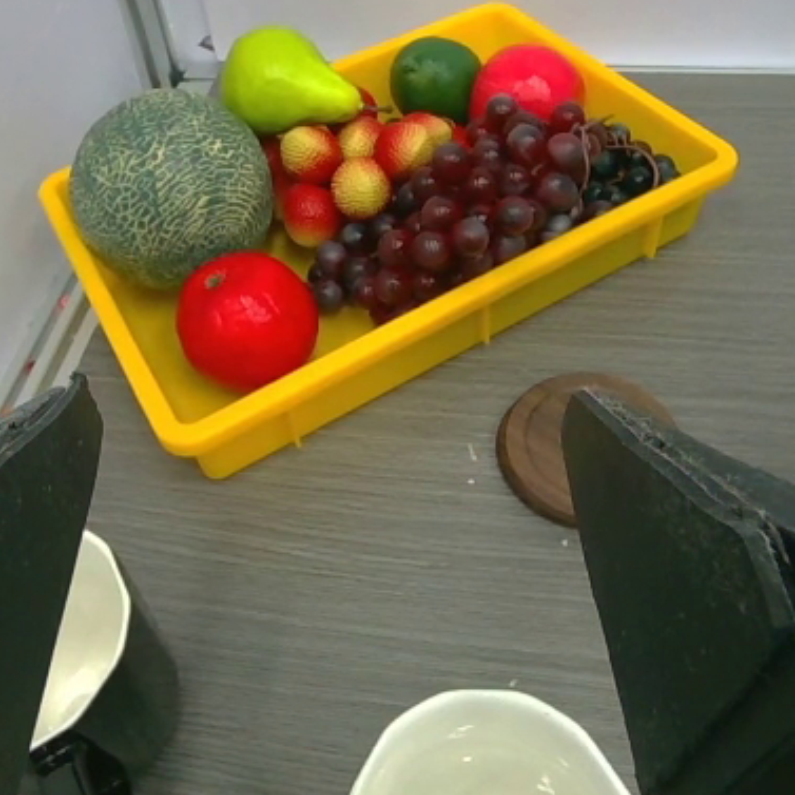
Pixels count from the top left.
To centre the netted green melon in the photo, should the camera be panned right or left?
Left
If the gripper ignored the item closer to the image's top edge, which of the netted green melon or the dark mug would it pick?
The dark mug
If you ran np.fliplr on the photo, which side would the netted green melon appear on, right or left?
Right
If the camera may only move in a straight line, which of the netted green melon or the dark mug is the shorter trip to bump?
The dark mug
